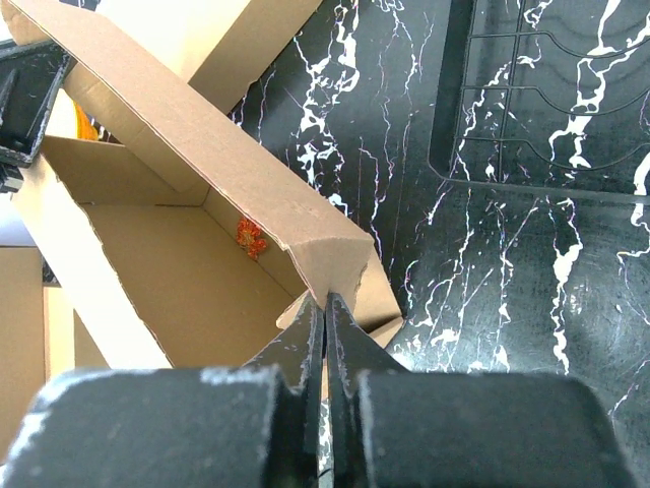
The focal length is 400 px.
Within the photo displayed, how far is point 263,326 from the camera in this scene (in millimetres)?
316

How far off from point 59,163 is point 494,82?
0.33 metres

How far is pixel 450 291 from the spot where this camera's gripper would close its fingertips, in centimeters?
19.0

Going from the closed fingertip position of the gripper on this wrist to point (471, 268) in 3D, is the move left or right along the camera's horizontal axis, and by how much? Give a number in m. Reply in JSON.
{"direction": "right", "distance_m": 0.111}

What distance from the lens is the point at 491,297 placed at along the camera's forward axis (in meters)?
0.30

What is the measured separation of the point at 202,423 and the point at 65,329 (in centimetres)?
56.0

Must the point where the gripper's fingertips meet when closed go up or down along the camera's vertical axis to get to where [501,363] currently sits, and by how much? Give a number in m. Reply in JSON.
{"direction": "down", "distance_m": 0.066}

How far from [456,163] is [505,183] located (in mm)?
40

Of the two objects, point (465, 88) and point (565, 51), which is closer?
point (565, 51)

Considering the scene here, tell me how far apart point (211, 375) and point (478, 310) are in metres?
0.30

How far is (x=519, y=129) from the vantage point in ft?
0.94

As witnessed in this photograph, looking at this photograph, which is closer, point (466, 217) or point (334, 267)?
point (334, 267)

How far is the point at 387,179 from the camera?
13.31 inches

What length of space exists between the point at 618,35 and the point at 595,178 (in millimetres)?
93

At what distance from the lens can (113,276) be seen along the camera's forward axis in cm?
22.6

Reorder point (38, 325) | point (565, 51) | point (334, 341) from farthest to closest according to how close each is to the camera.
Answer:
1. point (38, 325)
2. point (565, 51)
3. point (334, 341)

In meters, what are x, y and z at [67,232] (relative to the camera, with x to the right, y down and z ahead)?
(-0.167, -0.010, 0.252)

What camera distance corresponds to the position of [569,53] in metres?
0.27

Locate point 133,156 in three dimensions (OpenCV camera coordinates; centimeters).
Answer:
(-16.2, -7.6, 32.7)

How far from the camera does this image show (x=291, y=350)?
0.09m

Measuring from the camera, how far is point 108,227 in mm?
303

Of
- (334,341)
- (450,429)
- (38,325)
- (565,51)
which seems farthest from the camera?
(38,325)

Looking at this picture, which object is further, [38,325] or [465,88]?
[38,325]

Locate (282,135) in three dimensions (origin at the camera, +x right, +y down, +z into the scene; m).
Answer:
(-0.046, -0.111, 0.393)

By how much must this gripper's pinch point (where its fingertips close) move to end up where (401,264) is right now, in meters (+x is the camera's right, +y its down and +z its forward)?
(0.062, -0.006, 0.183)

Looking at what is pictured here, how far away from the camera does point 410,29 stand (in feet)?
1.07

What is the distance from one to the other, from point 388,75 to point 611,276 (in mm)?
228
